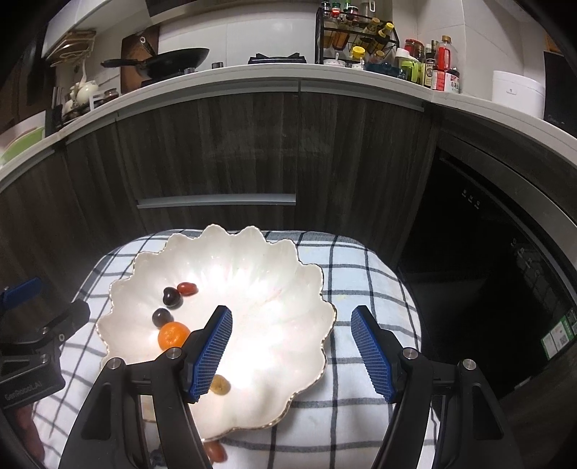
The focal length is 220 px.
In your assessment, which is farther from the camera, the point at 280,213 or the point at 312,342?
the point at 280,213

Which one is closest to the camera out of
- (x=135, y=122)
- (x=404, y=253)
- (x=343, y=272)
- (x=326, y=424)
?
(x=326, y=424)

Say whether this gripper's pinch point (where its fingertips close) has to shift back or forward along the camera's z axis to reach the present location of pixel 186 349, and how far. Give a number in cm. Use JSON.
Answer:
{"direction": "back", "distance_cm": 5.3}

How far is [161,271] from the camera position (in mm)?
291

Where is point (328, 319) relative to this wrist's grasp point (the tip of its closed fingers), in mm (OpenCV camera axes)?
(36, 35, 85)

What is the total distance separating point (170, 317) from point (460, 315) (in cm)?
60.6

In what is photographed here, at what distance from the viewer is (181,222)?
0.715 metres

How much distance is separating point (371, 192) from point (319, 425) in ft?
2.075

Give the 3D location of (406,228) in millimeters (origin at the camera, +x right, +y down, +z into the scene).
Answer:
(405, -72, 706)

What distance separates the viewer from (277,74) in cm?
41.4

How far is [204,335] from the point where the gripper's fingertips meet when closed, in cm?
5.8

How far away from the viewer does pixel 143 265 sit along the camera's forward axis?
0.887 feet

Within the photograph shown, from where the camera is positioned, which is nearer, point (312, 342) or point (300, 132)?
point (312, 342)

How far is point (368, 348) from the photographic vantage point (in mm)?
89

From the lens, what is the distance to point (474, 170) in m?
0.351

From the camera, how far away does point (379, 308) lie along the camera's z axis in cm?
28.9

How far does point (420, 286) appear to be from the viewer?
0.627 m

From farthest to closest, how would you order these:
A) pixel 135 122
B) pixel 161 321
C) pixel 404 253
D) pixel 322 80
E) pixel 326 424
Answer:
1. pixel 404 253
2. pixel 135 122
3. pixel 322 80
4. pixel 161 321
5. pixel 326 424

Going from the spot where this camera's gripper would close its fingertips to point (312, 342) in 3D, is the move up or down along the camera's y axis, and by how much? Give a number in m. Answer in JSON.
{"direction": "down", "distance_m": 0.059}

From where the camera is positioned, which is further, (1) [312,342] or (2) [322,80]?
(2) [322,80]

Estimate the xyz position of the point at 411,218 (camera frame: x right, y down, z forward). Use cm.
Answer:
(40.8, -10.3, 67.3)

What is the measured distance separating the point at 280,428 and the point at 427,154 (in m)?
0.724

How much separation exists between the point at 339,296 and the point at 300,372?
0.472ft

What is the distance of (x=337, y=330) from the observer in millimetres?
269

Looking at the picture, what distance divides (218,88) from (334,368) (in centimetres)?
64.6

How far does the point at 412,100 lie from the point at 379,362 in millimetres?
662

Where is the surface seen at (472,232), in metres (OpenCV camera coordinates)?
(0.412, -0.037, 0.382)
